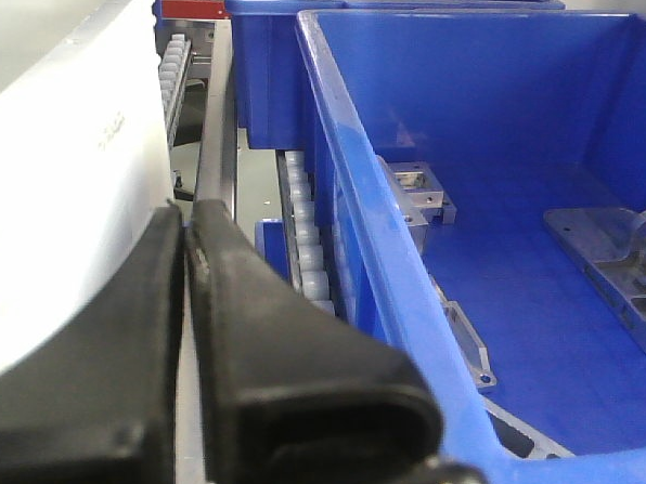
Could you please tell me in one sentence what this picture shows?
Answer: The picture shows a close view of a blue plastic bin holding several metal parts, with black gripper fingers in the foreground.
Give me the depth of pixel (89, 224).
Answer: 9.2 inches
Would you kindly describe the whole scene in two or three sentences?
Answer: A large blue bin fills the right side of the view, with several silver-coloured metal parts lying on its floor. Black gripper fingers reach in from the lower left, next to a large white surface at the left edge. Behind them are rails with rows of pale rollers, and more blue plastic bins can be seen toward the back.
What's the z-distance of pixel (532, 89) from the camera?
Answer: 20.6 inches
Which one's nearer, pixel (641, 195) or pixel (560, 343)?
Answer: pixel (560, 343)
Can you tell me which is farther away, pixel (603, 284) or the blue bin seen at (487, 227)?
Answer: the blue bin seen at (487, 227)
